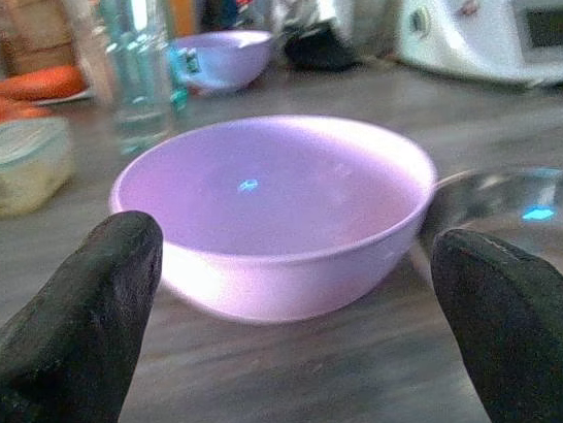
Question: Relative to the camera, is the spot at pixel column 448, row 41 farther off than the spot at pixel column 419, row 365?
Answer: yep

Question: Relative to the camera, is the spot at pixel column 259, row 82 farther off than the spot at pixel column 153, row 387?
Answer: yep

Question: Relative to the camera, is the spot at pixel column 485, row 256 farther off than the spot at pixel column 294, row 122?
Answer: nope

